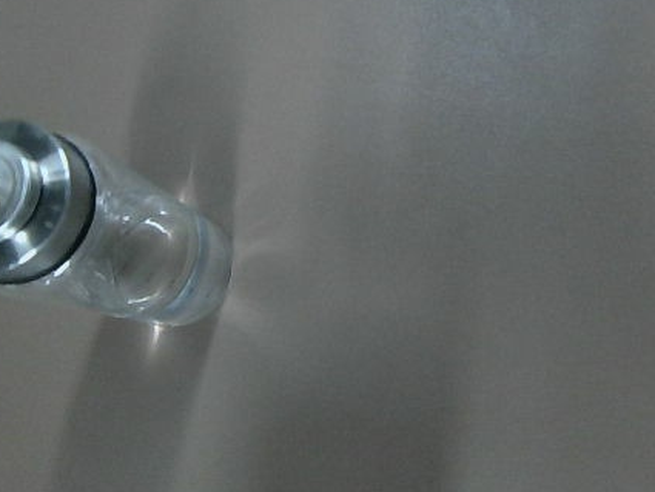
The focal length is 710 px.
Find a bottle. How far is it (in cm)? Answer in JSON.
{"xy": [26, 208], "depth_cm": 21.8}
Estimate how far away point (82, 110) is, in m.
0.411
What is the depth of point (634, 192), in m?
0.370
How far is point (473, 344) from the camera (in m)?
0.358
